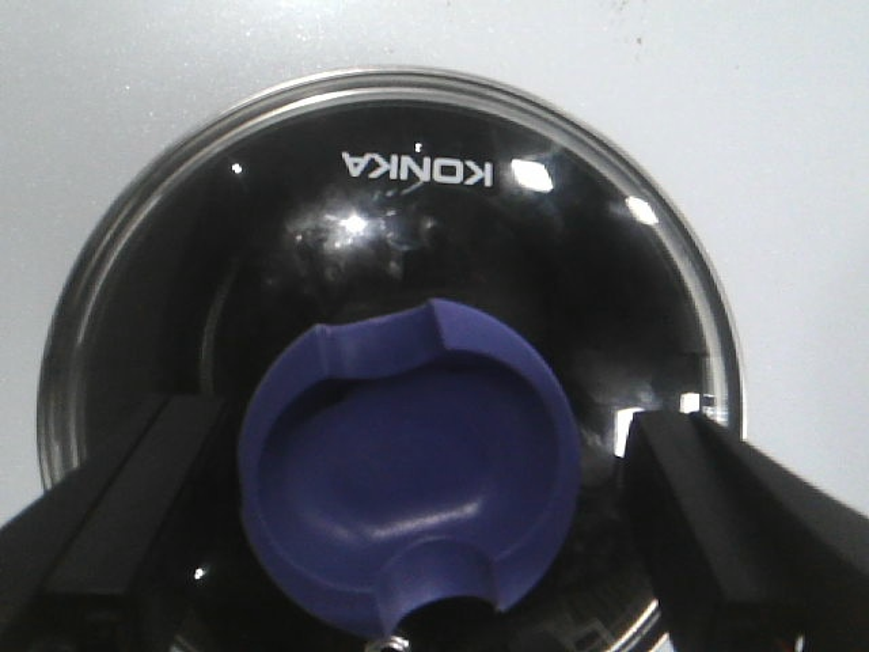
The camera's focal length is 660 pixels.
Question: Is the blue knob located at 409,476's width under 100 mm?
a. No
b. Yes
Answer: b

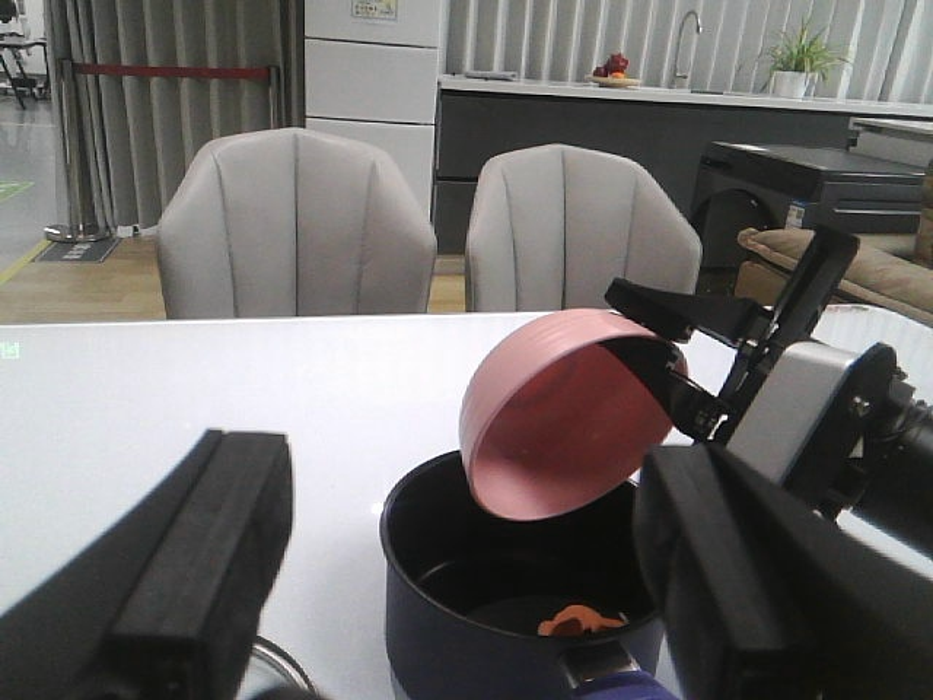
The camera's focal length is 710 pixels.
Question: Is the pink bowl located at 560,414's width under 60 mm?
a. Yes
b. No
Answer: b

